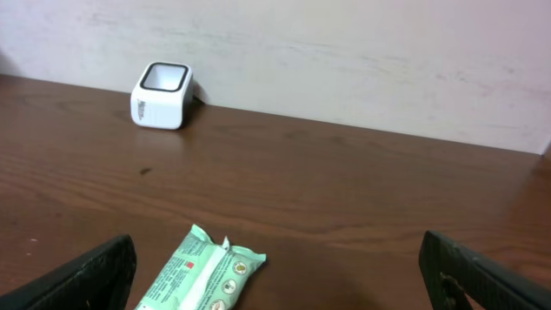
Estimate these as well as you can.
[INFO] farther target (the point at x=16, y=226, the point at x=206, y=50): the point at x=206, y=50
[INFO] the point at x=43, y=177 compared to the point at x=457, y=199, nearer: the point at x=43, y=177
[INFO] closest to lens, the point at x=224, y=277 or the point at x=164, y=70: the point at x=224, y=277
